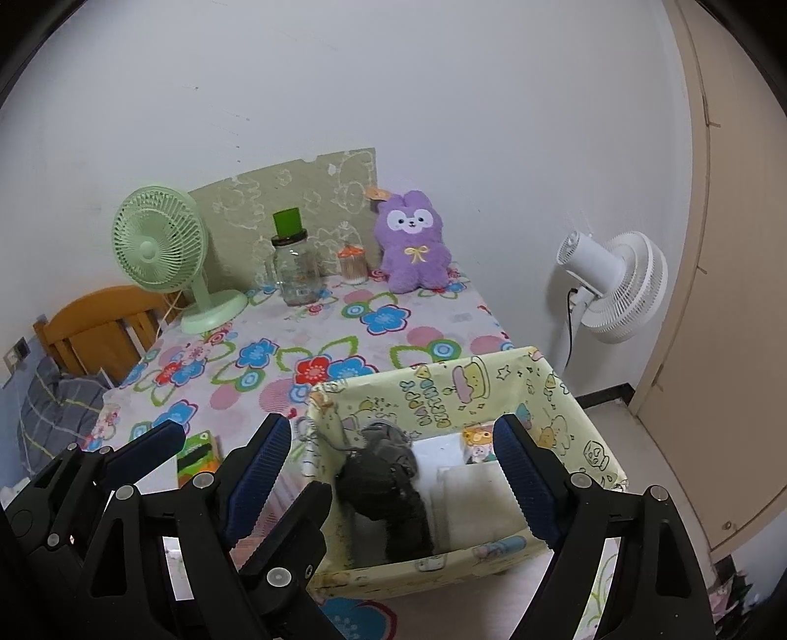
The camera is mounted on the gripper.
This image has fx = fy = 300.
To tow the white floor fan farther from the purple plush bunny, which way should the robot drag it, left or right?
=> right
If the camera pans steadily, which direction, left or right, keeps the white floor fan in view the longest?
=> right
